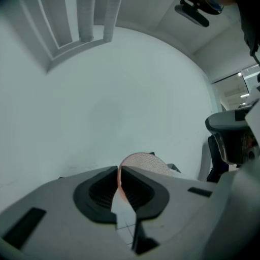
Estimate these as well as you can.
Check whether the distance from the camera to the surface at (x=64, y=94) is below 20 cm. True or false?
false
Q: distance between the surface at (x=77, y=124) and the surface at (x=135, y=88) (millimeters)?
454
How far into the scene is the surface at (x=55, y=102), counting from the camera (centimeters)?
30.7
